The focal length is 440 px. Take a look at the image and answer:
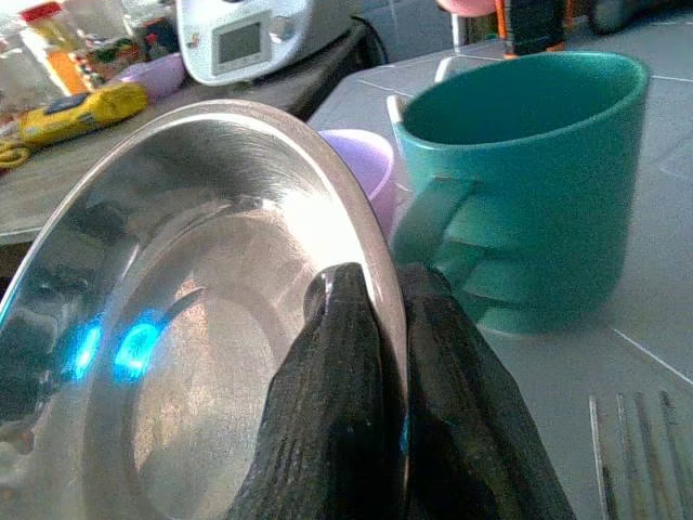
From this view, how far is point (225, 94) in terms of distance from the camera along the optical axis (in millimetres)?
726

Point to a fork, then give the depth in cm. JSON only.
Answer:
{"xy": [640, 444], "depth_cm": 13.3}

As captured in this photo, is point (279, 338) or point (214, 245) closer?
point (279, 338)

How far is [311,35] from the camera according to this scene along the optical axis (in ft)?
2.181

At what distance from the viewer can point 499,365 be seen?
0.217 feet

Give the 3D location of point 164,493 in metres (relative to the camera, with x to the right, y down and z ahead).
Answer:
(-0.057, 0.075, 0.137)

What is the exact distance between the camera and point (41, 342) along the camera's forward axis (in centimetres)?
16.9

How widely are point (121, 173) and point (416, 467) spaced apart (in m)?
0.134

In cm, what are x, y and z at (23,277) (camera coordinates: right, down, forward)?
(-12.1, 0.9, 16.3)

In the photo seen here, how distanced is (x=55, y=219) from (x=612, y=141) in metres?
0.185

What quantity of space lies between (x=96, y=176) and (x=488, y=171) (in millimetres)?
129

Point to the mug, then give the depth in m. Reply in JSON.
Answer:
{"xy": [521, 185], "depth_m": 0.124}

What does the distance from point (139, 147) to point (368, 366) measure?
0.379 feet

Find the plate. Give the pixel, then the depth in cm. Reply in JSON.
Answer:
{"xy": [206, 325], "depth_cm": 15.0}

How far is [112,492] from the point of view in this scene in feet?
0.485

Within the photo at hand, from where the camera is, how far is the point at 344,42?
751 mm

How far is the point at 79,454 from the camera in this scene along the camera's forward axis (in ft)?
0.520

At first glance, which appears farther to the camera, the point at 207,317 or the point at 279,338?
the point at 207,317

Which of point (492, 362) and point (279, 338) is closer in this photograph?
point (492, 362)

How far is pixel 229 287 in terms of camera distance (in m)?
0.149
